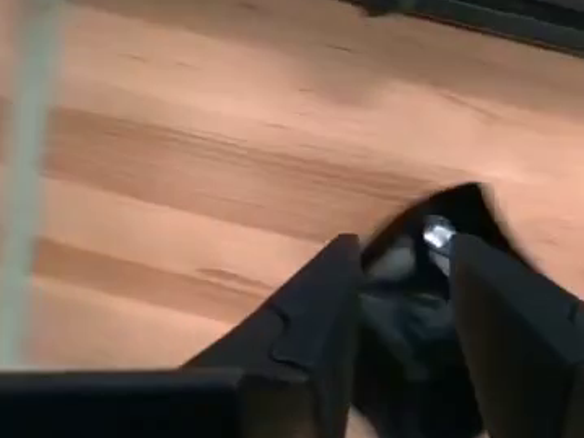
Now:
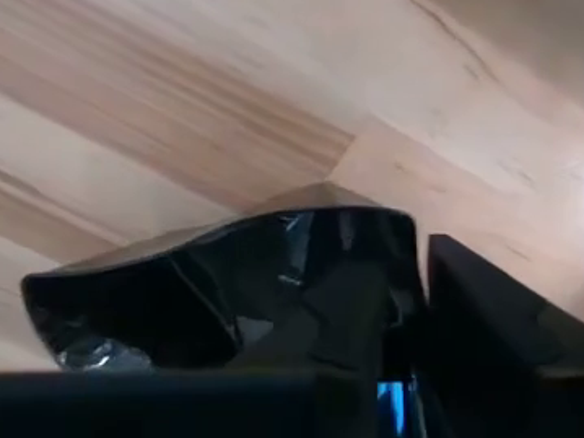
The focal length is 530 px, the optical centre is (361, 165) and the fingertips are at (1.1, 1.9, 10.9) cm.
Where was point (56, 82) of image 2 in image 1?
[263, 205]
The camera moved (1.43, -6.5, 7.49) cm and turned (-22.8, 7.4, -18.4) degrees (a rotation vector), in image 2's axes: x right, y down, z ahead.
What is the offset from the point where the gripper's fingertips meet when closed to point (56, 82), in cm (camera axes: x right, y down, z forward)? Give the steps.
In image 1: (263, 205)
Lens distortion: small
Without the rotation = (263, 205) rotated by (22.8, -7.4, 18.4) degrees = (209, -61)
Parallax in x = 209 - 56 = 153 px
Pixels from centre = 209 - 361 = -152 px
Depth = (focal length * move right - pixels from centre * move ahead) / parallax = (530 * 1.43 - (-152) * 7.49) / 153 = (757.9 - (-1138.48)) / 153 = 1896.38 / 153 = 12.4 cm
Right of the camera = (x - centre x) * depth / focal length = (56 - 361) * 12.4 / 530 = -7.1 cm
Down from the camera = (y - centre y) * depth / focal length = (82 - 165) * 12.4 / 530 = -1.9 cm
From the fingertips = (right, down, depth) - fingertips = (-7.1, -1.9, 12.4) - (1.1, 1.9, 10.9) = (-8.2, -3.8, 1.5) cm
Between the fingers? no
